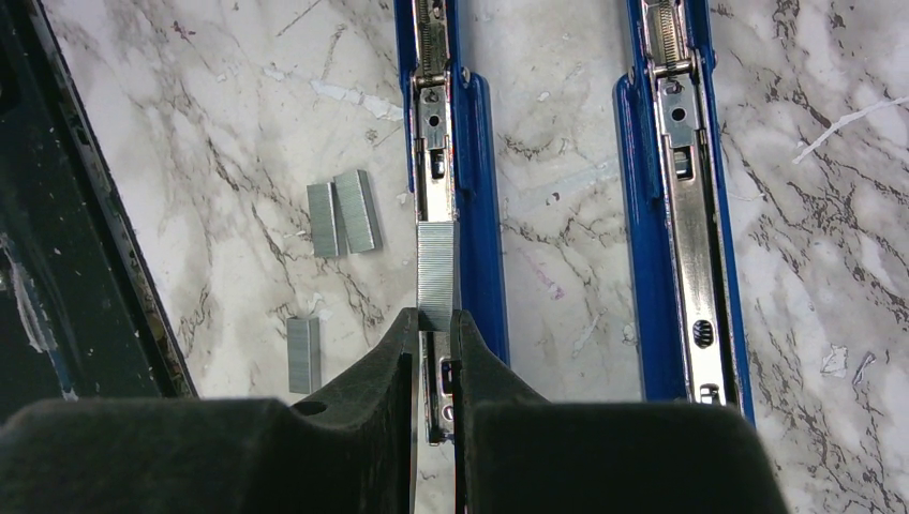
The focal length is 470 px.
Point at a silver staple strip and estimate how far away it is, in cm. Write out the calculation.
Location: (326, 225)
Opposite edges: (321, 184), (330, 256)
Span in the image = sqrt((330 - 321)^2 + (256 - 184)^2) = 73 px
Real span ≈ 3.2 cm
Depth = focal length * real span / span in the image = 470 * 3.2 / 73 = 20.6 cm
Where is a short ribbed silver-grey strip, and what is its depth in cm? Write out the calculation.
Location: (352, 182)
Opposite edges: (349, 172), (366, 250)
Span in the image = sqrt((366 - 349)^2 + (250 - 172)^2) = 80 px
Real span ≈ 3.4 cm
Depth = focal length * real span / span in the image = 470 * 3.4 / 80 = 20.0 cm
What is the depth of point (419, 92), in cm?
17.0
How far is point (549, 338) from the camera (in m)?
0.19
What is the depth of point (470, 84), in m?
0.18
